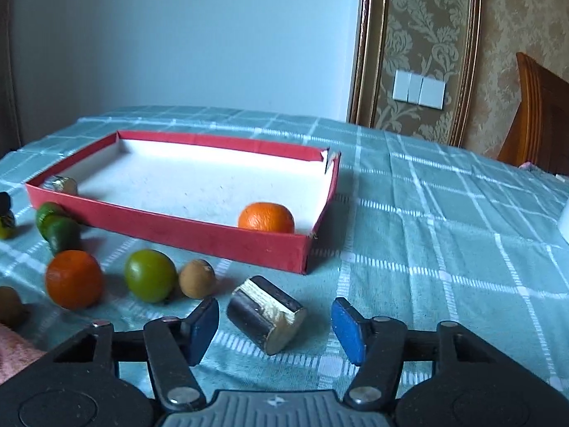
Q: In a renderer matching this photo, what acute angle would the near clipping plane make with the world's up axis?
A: 30 deg
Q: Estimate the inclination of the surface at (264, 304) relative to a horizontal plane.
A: 17 deg
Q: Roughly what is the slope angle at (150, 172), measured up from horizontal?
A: 2 deg
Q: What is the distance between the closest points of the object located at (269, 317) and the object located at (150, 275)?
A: 4 cm
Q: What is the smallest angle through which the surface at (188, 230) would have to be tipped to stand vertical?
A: 7 deg
